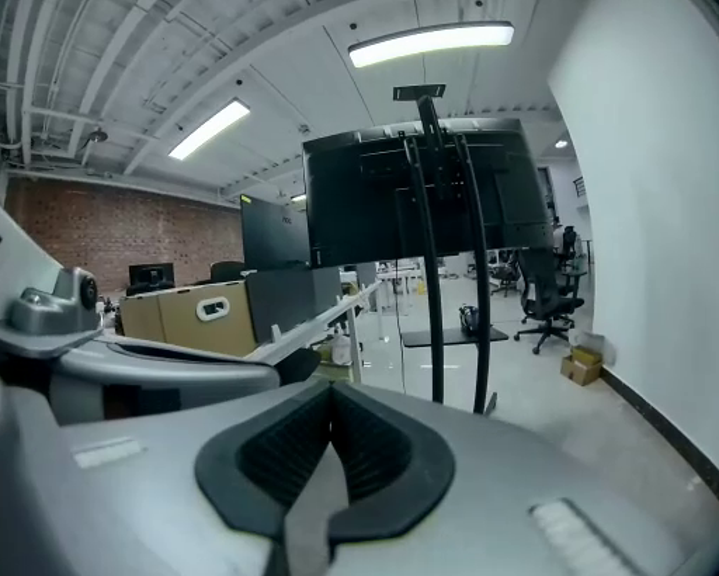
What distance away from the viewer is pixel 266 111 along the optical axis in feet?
5.68

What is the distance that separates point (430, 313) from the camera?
2.662 ft

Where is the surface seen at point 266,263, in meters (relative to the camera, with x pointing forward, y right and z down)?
(0.826, -0.391, -0.103)

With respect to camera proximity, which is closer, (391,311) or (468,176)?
(468,176)

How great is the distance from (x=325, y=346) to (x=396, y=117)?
2777 mm

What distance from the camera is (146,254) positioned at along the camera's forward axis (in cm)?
208.6

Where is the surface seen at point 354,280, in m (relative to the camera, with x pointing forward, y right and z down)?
(1.604, -0.036, -0.059)

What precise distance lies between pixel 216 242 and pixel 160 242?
1.08 meters

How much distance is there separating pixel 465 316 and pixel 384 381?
1040 millimetres

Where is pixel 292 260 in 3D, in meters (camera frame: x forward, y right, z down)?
(1.025, -0.337, -0.139)

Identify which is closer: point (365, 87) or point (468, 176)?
point (468, 176)

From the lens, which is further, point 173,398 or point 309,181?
point 309,181

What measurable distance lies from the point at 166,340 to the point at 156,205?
346.7 centimetres

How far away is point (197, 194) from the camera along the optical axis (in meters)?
2.79

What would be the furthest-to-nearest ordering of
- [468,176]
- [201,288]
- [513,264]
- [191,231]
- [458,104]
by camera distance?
[513,264], [191,231], [458,104], [468,176], [201,288]

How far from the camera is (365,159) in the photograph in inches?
31.84

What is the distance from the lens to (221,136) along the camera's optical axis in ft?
6.25

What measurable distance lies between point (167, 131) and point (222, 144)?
0.72 metres

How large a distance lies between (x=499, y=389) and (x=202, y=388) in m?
1.77

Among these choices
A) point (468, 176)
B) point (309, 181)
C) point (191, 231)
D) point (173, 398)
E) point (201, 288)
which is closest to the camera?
point (173, 398)

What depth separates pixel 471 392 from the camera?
4.505 feet

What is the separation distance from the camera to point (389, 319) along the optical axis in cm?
349.3

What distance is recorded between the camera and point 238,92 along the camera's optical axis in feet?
4.42
